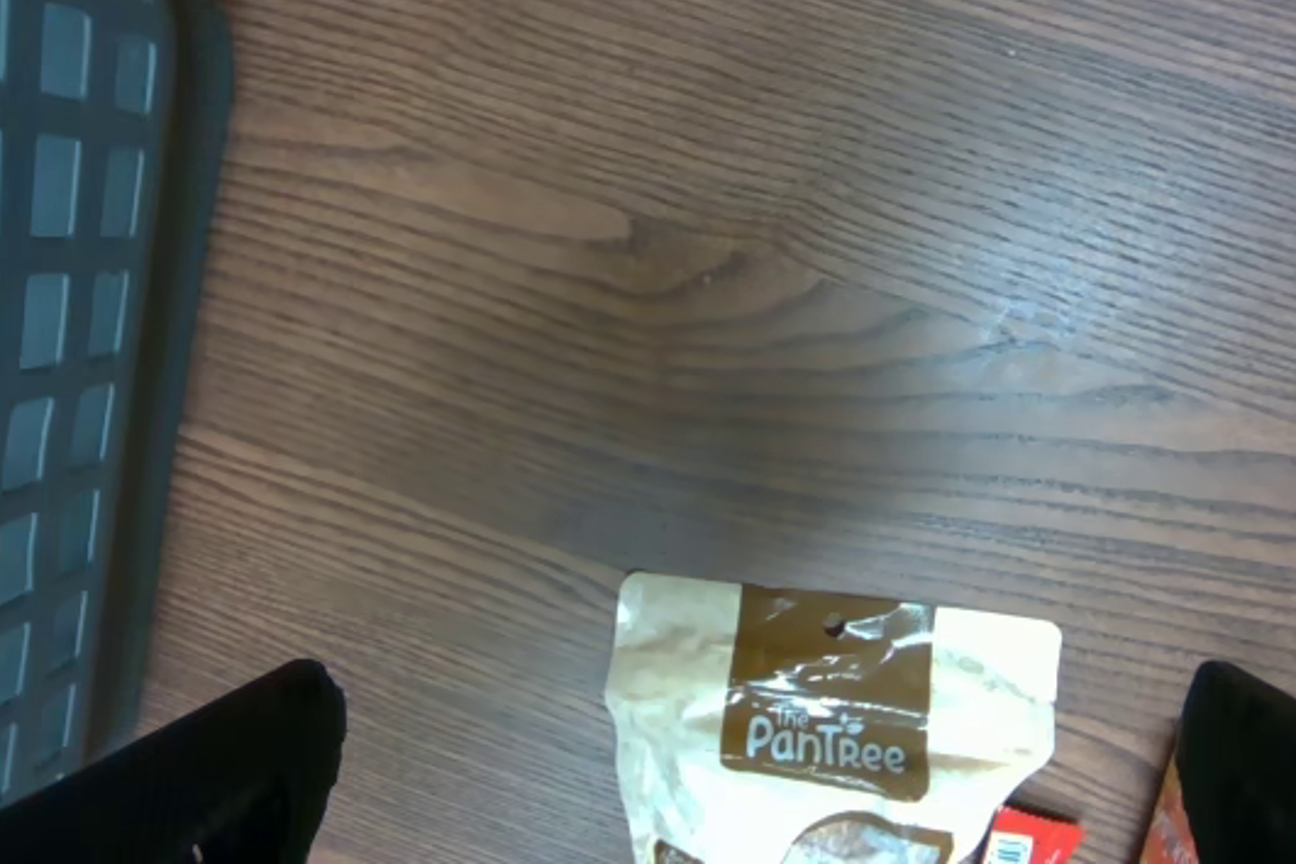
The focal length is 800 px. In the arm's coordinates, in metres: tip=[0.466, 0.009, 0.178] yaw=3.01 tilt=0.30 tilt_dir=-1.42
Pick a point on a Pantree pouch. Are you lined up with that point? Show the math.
Pantree pouch: pixel (833, 718)
Spot straight below the gripper: (792, 438)
Error right in the image ≈ 0.016 m
Error up in the image ≈ -0.094 m
Image right, in the arm's axes = (cos(yaw), sin(yaw)) = (cos(3.01), sin(3.01)) = (-0.991, 0.131)
Image up, in the arm's axes = (-sin(yaw), cos(yaw)) = (-0.131, -0.991)
Move = error right * image right + error up * image up = 0.016 * (-0.991, 0.131) + (-0.094) * (-0.131, -0.991) = (-0.004, 0.095) m
New position = tip + move = (0.466, 0.009) + (-0.004, 0.095) = (0.462, 0.104) m
Length of the move = sqrt((-0.004)^2 + 0.095^2) = 0.095 m
Lined up (within 0.02 m)? 0.095 >= 0.02, so no
